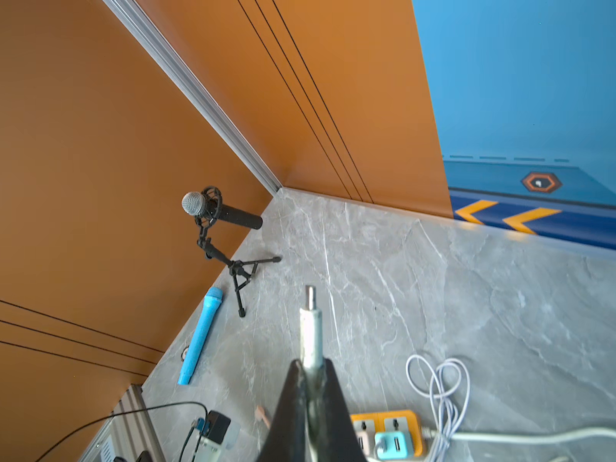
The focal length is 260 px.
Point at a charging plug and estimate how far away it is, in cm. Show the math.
Position in the image: (395, 448)
Edges: (375, 447), (412, 443)
Apparent span = sqrt((412 - 375)^2 + (447 - 443)^2) = 37 px
Physical span ≈ 4.9 cm
Depth = focal length * physical span / apparent span = 260 * 4.9 / 37 = 34.4 cm
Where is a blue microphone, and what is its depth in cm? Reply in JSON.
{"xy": [213, 300], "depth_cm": 73.2}
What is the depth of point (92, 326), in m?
0.68
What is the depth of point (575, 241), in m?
0.44
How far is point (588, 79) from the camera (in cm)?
27.4
